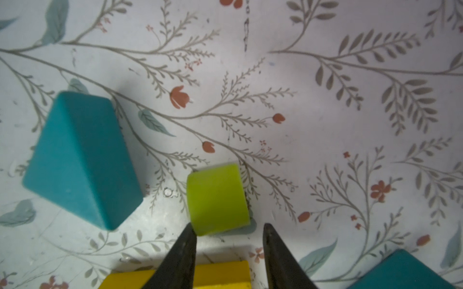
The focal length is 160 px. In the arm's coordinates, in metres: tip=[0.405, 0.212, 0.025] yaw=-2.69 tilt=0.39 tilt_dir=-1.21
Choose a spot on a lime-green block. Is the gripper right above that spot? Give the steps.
Lime-green block: at (216, 199)
Where the gripper would land: (230, 225)
Offset right in the image: about -0.008 m
Offset up in the image: about 0.023 m
Image right, in the arm's axes = (cos(yaw), sin(yaw)) = (cos(-2.69), sin(-2.69)) = (-0.900, -0.436)
Image up, in the arm's axes = (-sin(yaw), cos(yaw)) = (0.436, -0.900)
Move = offset right * image right + offset up * image up = -0.008 * (-0.900, -0.436) + 0.023 * (0.436, -0.900) = (0.017, -0.017) m
Goal = tip + move = (0.405, 0.212) + (0.017, -0.017) = (0.422, 0.195) m
Distance to move = sqrt(0.017^2 + (-0.017)^2) = 0.024 m
Lined up (within 0.02 m)? 0.024 >= 0.02, so no
